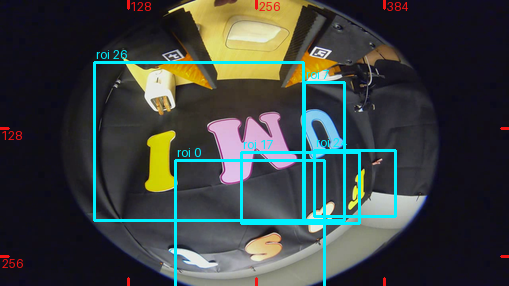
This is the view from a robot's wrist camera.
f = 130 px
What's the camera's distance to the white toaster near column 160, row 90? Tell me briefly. Looks like 38.0cm.
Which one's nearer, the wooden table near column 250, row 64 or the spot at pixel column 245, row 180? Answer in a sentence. The spot at pixel column 245, row 180 is the nearer one.
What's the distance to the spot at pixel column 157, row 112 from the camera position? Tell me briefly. Looks like 51.6cm.
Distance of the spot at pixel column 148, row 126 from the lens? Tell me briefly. About 47.5cm.
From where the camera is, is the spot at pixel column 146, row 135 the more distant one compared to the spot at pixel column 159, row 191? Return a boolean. True
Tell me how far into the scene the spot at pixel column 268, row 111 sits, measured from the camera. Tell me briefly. 62.3cm from the camera.
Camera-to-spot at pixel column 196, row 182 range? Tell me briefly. Around 44.2cm.
